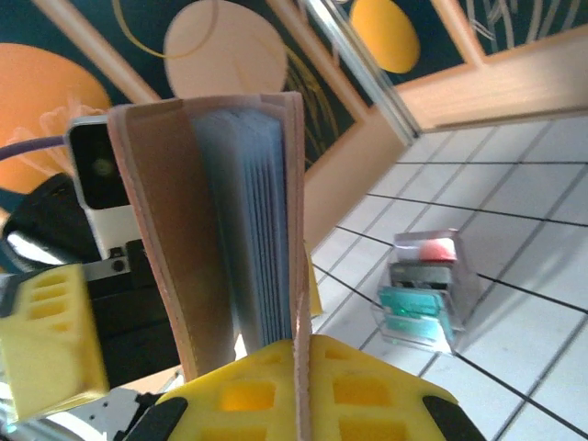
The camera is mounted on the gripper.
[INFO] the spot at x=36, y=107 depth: 64.1 centimetres
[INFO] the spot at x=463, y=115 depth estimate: 74.8 centimetres
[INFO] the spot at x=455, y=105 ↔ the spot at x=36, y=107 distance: 80.1 centimetres
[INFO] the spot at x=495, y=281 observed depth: 42.3 centimetres
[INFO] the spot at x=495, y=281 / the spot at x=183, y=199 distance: 42.6 centimetres
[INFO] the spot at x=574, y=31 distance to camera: 48.8 centimetres
